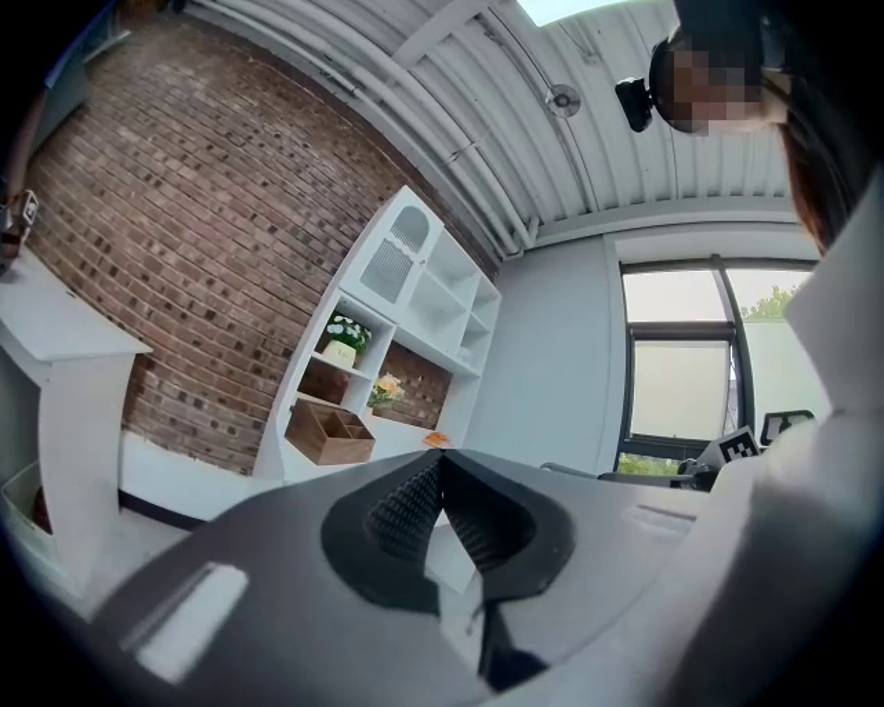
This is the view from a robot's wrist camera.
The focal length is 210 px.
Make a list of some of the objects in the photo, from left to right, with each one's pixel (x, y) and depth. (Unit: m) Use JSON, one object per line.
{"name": "wooden box", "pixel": [332, 446], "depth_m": 0.431}
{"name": "potted plant", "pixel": [350, 339], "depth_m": 0.788}
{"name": "potted plant", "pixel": [387, 390], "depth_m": 0.889}
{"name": "white shelf cabinet", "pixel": [405, 278], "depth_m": 0.915}
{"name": "orange object", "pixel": [435, 439], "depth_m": 1.240}

